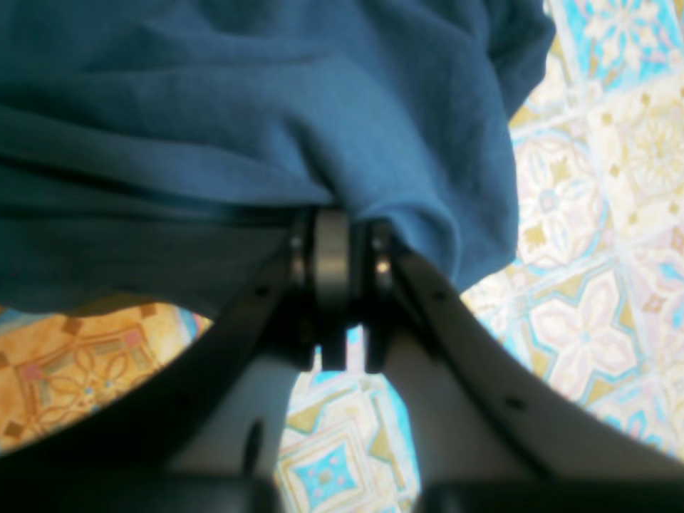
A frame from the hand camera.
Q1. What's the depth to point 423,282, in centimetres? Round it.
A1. About 9 centimetres.

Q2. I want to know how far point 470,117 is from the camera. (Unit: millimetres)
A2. About 173 millimetres.

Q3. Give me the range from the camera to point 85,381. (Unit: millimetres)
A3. About 186 millimetres.

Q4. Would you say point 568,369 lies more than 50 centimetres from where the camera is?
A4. Nope.

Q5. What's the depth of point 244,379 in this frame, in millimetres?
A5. About 64 millimetres.

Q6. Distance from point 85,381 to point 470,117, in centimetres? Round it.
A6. About 22 centimetres.

